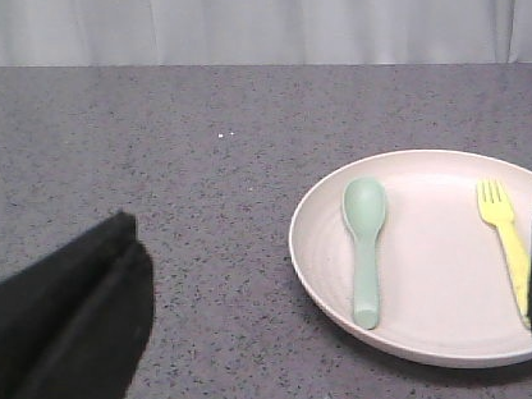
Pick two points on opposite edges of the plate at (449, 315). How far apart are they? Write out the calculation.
Actual size ~ 15.6 cm
Edge pixels: (291, 249), (504, 262)
Size in the image = sqrt((504 - 291)**2 + (262 - 249)**2) = 213 px
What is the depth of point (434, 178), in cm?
53.4
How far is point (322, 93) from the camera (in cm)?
70.7
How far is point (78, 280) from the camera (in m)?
0.082
